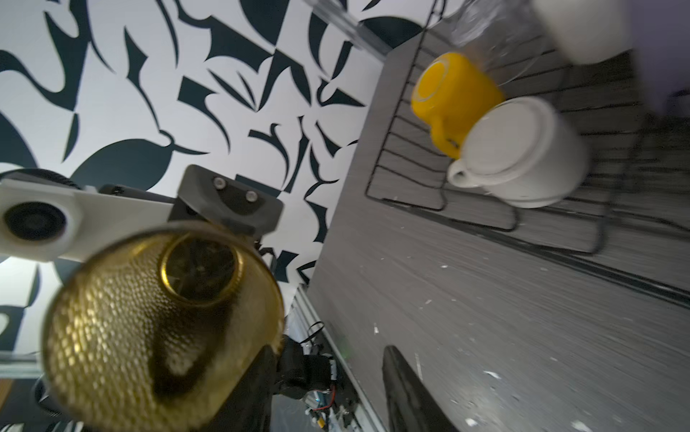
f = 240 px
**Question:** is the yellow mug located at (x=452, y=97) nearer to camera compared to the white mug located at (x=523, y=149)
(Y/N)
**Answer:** N

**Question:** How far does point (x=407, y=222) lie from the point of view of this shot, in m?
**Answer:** roughly 0.452 meters

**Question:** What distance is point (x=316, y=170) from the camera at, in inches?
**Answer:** roughly 28.5 inches

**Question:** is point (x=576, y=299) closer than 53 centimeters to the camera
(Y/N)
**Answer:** Y

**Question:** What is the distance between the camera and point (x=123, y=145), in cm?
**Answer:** roughly 54.1 centimeters

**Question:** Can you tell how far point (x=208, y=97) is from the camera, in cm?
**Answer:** roughly 58.5 centimeters

